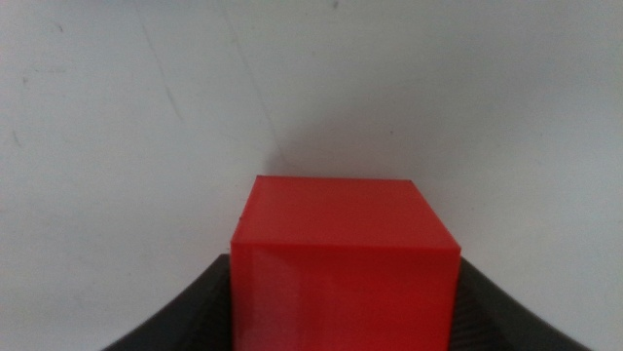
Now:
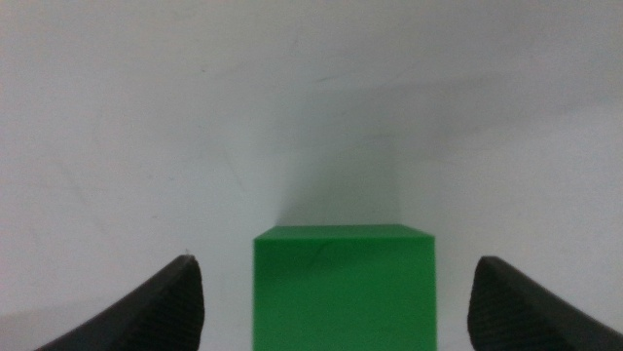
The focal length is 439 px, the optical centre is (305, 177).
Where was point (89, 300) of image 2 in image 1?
[616, 27]
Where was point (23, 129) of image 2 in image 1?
out of view
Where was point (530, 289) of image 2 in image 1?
on the gripper
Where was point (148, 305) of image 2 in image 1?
on the gripper
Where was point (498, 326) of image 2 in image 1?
on the gripper
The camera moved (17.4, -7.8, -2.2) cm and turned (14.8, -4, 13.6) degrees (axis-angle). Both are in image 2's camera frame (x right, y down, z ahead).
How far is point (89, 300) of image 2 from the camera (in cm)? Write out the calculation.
In image 1: (616, 27)
Lens distortion: small
With the camera's turn undone = (616, 27) rotated by (-14.8, 4, -13.6) degrees = (608, 71)
Parallax in x = 608 − 89 = 519 px
Pixels from centre = 608 − 305 = 303 px
Depth = (focal length × move right − pixels from centre × move ahead) ÷ parallax = (439 × 17.4 − 303 × (-2.2)) ÷ 519 = (7638.6 − (-666.6)) ÷ 519 = 8305.2 ÷ 519 = 16.0 cm
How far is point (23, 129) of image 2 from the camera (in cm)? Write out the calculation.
In image 1: out of view, so can't triangulate
Depth by eye ≈ 16.5 cm
